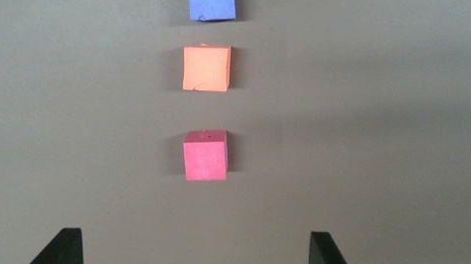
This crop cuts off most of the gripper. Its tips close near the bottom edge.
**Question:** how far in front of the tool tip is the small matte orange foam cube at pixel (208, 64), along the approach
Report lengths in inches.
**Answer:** Roughly 15.0 in ahead of the tips.

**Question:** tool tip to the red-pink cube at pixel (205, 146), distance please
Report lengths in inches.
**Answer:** It measures 15.5 in.

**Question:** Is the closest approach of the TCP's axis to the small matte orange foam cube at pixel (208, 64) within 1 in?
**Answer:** no

